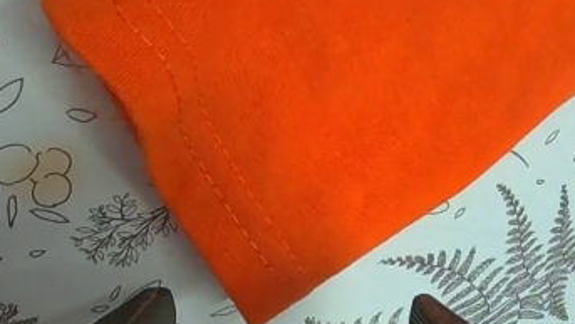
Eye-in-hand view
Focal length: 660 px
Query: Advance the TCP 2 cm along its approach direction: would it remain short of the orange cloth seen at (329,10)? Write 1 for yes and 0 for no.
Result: 1
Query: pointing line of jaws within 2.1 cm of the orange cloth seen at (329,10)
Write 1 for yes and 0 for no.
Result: 0
